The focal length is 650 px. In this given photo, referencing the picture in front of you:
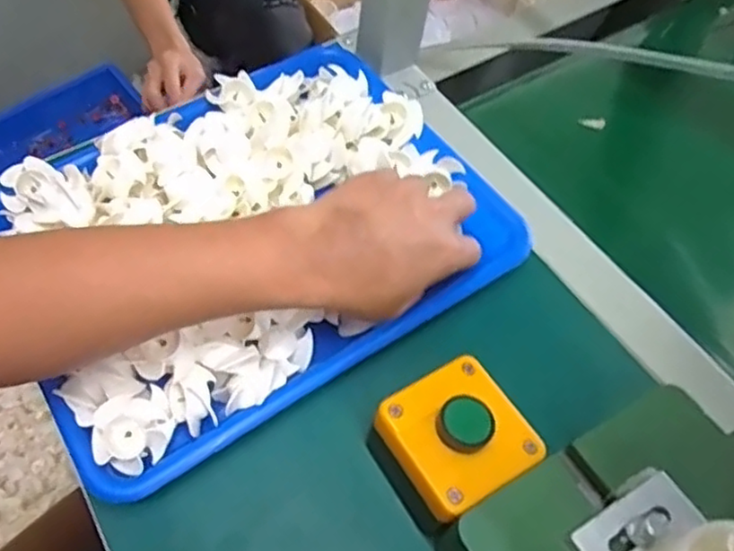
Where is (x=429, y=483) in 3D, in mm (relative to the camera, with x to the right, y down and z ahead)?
(31, 108, 353)

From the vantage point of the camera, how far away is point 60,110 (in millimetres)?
1368

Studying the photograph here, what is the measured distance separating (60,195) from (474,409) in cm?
29.6

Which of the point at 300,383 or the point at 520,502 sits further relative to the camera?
the point at 300,383

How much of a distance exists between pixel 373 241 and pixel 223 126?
16.5cm

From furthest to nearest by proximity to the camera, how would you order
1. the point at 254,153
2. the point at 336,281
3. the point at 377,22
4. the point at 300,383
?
1. the point at 377,22
2. the point at 254,153
3. the point at 300,383
4. the point at 336,281

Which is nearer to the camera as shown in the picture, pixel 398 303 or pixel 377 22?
pixel 398 303

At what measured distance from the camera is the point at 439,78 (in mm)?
687

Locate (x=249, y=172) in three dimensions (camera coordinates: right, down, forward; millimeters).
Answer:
(-86, -76, 466)

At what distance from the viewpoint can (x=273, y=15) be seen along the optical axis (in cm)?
101.5

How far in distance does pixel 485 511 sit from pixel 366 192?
0.593ft

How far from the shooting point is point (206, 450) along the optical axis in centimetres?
37.2

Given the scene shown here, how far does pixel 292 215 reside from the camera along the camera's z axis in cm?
34.8

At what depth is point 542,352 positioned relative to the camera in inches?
18.77

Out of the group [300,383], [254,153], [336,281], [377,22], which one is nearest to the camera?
[336,281]

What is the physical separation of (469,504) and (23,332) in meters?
0.24

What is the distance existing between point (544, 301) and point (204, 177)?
25.3 cm

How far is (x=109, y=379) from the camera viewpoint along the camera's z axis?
378 millimetres

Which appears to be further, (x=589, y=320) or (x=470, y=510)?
(x=589, y=320)

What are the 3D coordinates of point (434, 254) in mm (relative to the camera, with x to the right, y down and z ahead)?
(37, -13, 382)

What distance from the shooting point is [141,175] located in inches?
17.11

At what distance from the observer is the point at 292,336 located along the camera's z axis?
42.0cm

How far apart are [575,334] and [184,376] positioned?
0.874 ft
